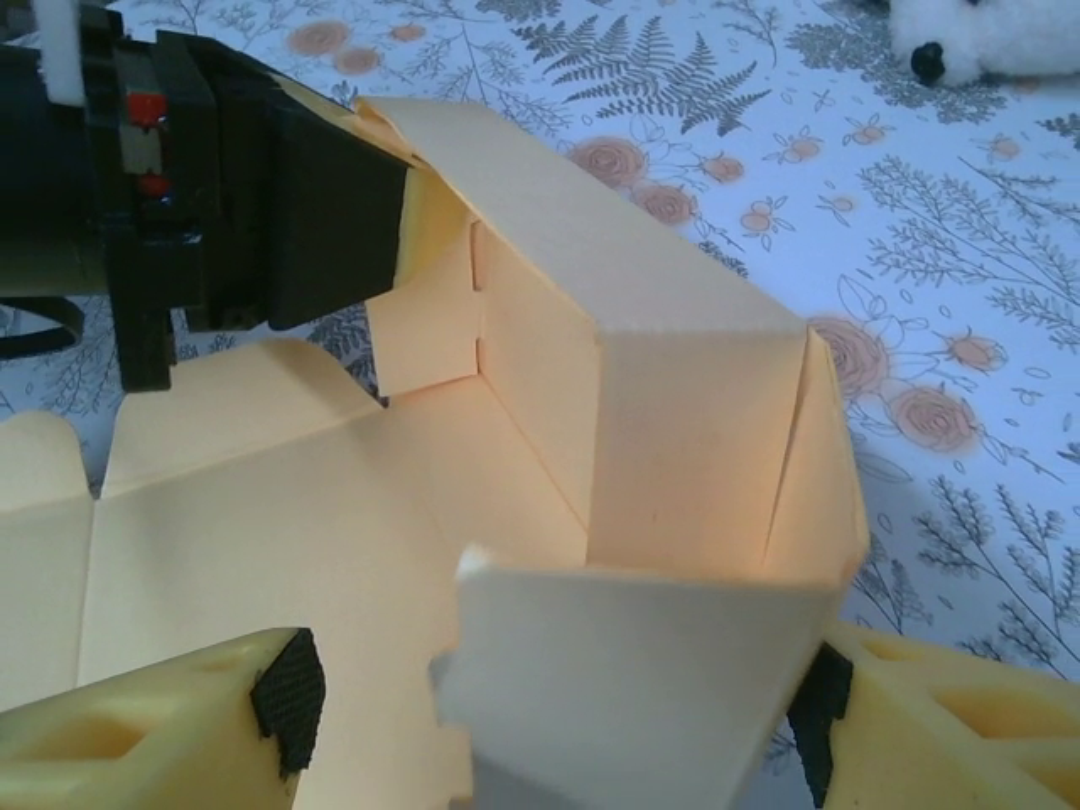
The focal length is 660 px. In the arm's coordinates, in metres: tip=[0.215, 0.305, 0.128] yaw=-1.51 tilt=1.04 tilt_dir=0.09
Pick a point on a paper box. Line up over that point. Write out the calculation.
Paper box: at (625, 338)
Spot straight below the gripper: (553, 655)
Offset right in the image: about 0.012 m
Offset up in the image: about 0.040 m
Image right, in the arm's axes = (cos(yaw), sin(yaw)) = (cos(-1.51), sin(-1.51)) = (0.061, -0.998)
Image up, in the arm's axes = (-sin(yaw), cos(yaw)) = (0.998, 0.061)
Move = offset right * image right + offset up * image up = 0.012 * (0.061, -0.998) + 0.040 * (0.998, 0.061) = (0.041, -0.010) m
Target = tip + move = (0.215, 0.305) + (0.041, -0.010) = (0.256, 0.295) m
Distance to move = sqrt(0.041^2 + (-0.010)^2) = 0.042 m
Lined up already (within 0.02 m)? 0.042 >= 0.02, so no
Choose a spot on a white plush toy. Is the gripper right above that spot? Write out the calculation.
White plush toy: at (954, 43)
Spot straight below the gripper: (553, 655)
Offset right in the image: about 0.199 m
Offset up in the image: about 0.301 m
Image right, in the arm's axes = (cos(yaw), sin(yaw)) = (cos(-1.51), sin(-1.51)) = (0.061, -0.998)
Image up, in the arm's axes = (-sin(yaw), cos(yaw)) = (0.998, 0.061)
Move = offset right * image right + offset up * image up = 0.199 * (0.061, -0.998) + 0.301 * (0.998, 0.061) = (0.313, -0.180) m
Target = tip + move = (0.215, 0.305) + (0.313, -0.180) = (0.528, 0.125) m
Distance to move = sqrt(0.313^2 + (-0.180)^2) = 0.361 m
Lined up (within 0.02 m)? 0.361 >= 0.02, so no
